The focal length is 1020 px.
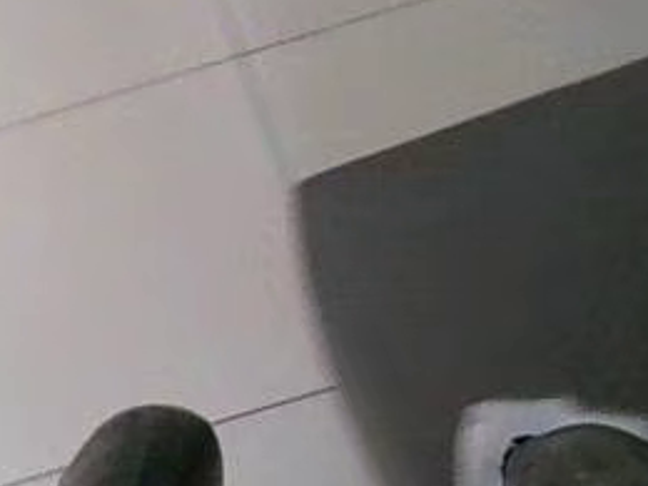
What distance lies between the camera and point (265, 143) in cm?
123.5

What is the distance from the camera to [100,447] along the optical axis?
0.100 meters

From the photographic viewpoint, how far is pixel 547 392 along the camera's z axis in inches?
21.39

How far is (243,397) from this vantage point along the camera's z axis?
0.999m

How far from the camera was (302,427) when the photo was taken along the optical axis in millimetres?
972

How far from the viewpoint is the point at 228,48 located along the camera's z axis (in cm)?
136.7
